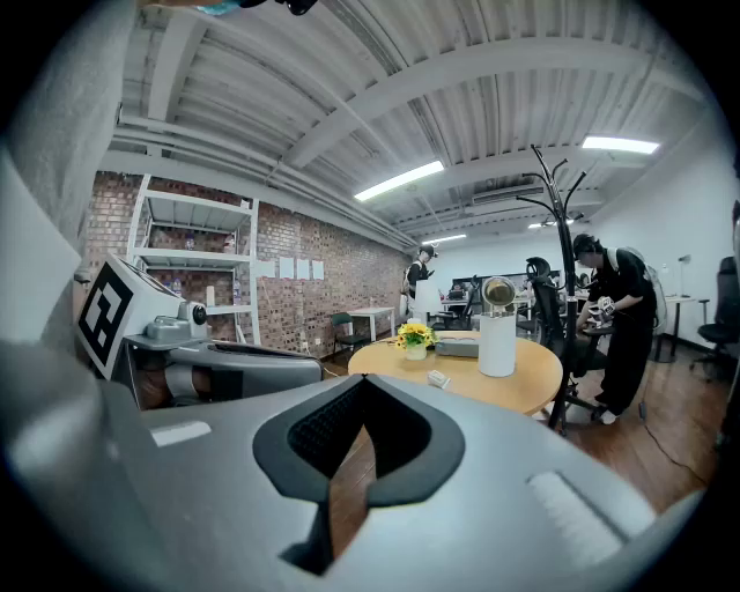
Q1. Which is more close to camera, the surface at (497, 183) or the tea bag seen at (437, 378)?
A1. tea bag seen at (437, 378)

Q2. The surface at (421, 216) is less than 8 m from camera, true?
A2. Yes.

Q3. Could you check if the surface at (223, 279) is closer to the camera than 3 m?
A3. Yes.

